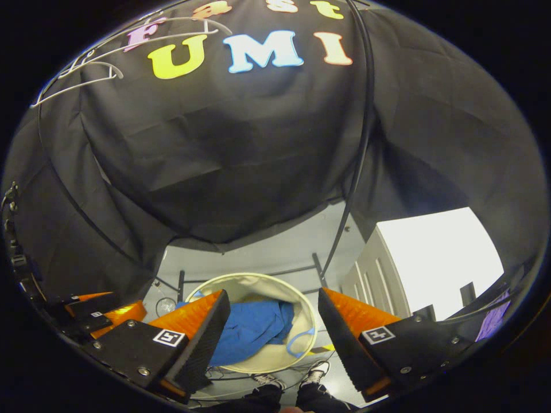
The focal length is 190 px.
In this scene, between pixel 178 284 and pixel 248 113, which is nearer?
pixel 248 113

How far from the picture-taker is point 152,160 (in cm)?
70.5

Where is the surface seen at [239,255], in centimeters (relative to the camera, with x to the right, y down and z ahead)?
(-23.4, 36.3, 114.6)

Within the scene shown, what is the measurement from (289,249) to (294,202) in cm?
33.7

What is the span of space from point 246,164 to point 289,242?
0.638 m

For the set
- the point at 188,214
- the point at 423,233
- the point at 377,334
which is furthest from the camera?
the point at 188,214

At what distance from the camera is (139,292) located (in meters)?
0.950

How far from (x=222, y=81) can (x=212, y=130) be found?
0.270m

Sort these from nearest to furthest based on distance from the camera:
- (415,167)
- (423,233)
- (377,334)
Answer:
1. (377,334)
2. (423,233)
3. (415,167)

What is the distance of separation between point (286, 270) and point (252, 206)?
471 mm

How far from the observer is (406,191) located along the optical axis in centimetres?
76.0

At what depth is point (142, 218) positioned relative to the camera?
2.734 ft

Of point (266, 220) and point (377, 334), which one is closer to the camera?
point (377, 334)

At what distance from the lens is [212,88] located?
61.2 centimetres

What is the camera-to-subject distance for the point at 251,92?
666 mm

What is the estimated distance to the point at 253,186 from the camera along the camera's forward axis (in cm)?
92.6

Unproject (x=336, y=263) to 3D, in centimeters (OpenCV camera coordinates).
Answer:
(35.2, 37.0, 98.2)

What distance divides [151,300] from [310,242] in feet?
4.188

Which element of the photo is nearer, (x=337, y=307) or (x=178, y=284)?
(x=337, y=307)

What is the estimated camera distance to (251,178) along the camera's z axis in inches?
35.22

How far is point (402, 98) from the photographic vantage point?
0.569 m

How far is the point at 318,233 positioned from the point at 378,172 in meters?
0.584

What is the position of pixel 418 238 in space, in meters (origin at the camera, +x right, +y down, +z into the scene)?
(0.386, 0.094, 0.379)
